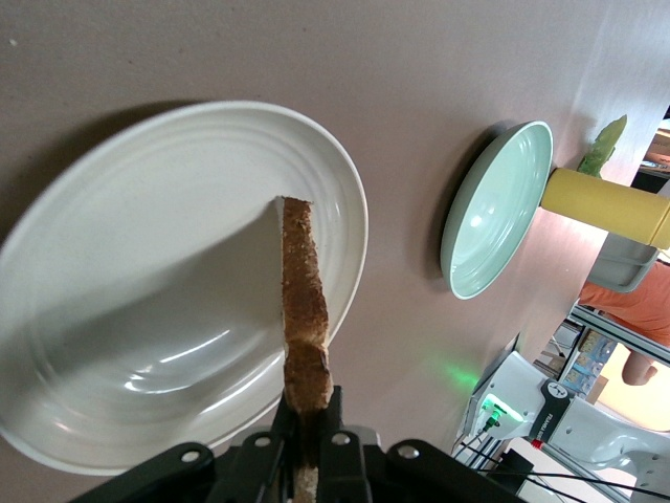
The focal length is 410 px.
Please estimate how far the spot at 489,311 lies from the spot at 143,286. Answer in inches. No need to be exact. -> Best guess: 23 inches.
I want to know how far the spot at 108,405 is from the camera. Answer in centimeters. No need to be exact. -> Depth: 20 centimeters.
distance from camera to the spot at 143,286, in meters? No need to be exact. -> 0.19 meters from the camera.
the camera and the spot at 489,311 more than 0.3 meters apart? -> Yes.
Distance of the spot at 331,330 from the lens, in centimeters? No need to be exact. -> About 29 centimeters.
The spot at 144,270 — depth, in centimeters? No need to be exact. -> The depth is 18 centimeters.
